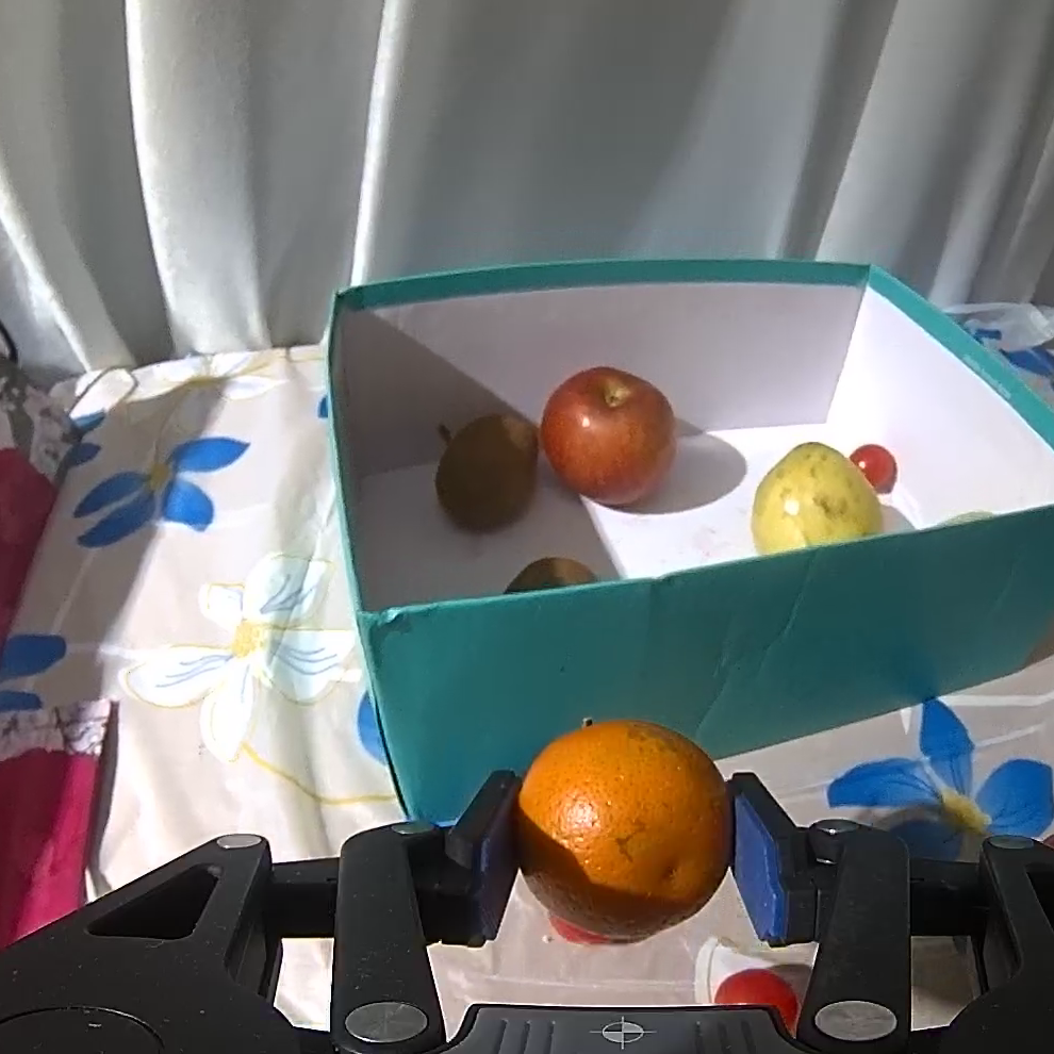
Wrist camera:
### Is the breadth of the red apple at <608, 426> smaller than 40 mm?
nope

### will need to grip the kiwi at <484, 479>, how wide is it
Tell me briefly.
Somewhere near 47 mm.

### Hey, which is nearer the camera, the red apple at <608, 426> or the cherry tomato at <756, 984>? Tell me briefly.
The cherry tomato is nearer.

